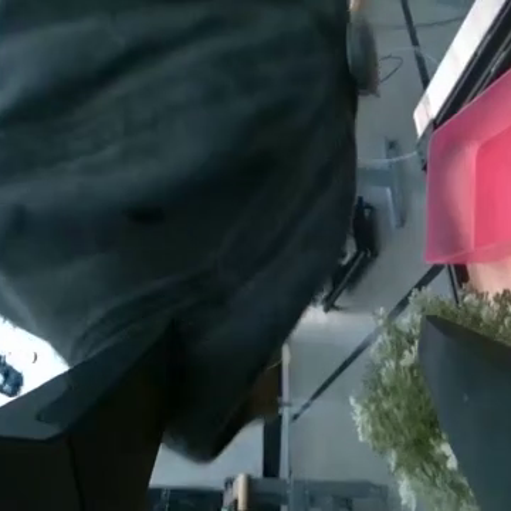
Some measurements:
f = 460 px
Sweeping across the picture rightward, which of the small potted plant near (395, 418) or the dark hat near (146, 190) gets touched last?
the small potted plant
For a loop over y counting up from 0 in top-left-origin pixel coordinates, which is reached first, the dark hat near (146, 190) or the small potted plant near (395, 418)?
the dark hat
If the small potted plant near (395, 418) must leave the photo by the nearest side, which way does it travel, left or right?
right
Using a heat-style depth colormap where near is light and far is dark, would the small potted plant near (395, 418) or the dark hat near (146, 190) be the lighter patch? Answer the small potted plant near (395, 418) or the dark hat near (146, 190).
the dark hat
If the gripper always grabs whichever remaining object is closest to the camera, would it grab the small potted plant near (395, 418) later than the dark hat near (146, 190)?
yes
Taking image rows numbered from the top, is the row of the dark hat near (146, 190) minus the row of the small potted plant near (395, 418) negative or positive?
negative
